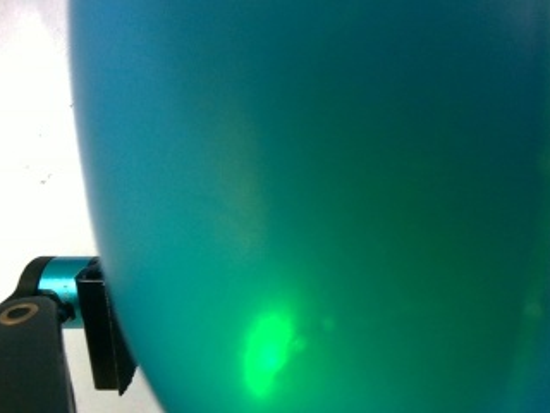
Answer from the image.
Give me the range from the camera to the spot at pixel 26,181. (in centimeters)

19.5 cm

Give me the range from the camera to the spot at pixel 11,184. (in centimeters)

19.4 cm

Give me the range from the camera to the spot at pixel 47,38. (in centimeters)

24.0 cm

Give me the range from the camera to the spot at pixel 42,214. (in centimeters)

18.8 cm

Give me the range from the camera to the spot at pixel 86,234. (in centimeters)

18.4 cm

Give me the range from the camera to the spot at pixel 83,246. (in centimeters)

18.2 cm

